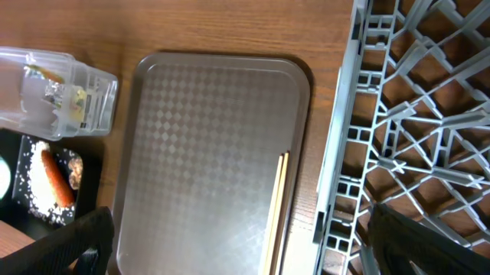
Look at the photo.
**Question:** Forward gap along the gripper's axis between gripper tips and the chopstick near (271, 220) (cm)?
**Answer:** 18.9 cm

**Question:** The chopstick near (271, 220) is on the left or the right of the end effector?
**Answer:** Right

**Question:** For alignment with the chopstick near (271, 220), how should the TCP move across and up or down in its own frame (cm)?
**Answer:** Right 3.8 cm, down 17.3 cm

